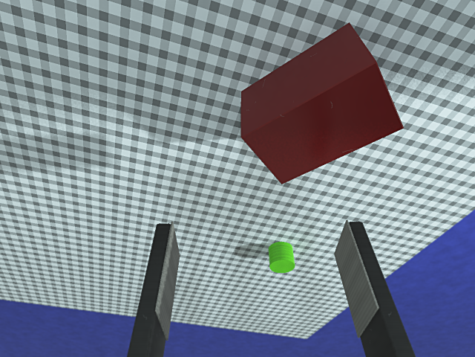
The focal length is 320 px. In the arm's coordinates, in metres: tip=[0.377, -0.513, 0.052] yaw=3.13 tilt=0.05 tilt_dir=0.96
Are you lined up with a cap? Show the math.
Cap: pixel (281, 257)
Going straight down, the gripper lands at: (254, 135)
Offset right in the picture ≈ 0.024 m
Offset up in the picture ≈ -0.104 m
Picture right, in the arm's axes = (cos(yaw), sin(yaw)) = (cos(3.13), sin(3.13)) = (-1.000, 0.012)
Picture up, in the arm's axes = (-sin(yaw), cos(yaw)) = (-0.012, -1.000)
Move = offset right · picture right + offset up · picture up = 0.024 · (-1.000, 0.012) + (-0.104) · (-0.012, -1.000) = (-0.023, 0.104) m
Target = tip + move = (0.377, -0.513) + (-0.023, 0.104) = (0.354, -0.409) m
Distance to move = √((-0.023)² + 0.104²) = 0.107 m
Lined up (within 0.02 m)? 0.107 ≥ 0.02, so no
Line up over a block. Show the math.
Block: pixel (318, 107)
Going straight down, the gripper lands at: (254, 135)
Offset right in the picture ≈ 0.022 m
Offset up in the picture ≈ 0.042 m
Picture right, in the arm's axes = (cos(yaw), sin(yaw)) = (cos(3.13), sin(3.13)) = (-1.000, 0.012)
Picture up, in the arm's axes = (-sin(yaw), cos(yaw)) = (-0.012, -1.000)
Move = offset right · picture right + offset up · picture up = 0.022 · (-1.000, 0.012) + 0.042 · (-0.012, -1.000) = (-0.023, -0.042) m
Target = tip + move = (0.377, -0.513) + (-0.023, -0.042) = (0.354, -0.555) m
Distance to move = √((-0.023)² + (-0.042)²) = 0.048 m
Lined up before moving (within 0.02 m)? 0.048 ≥ 0.02, so no
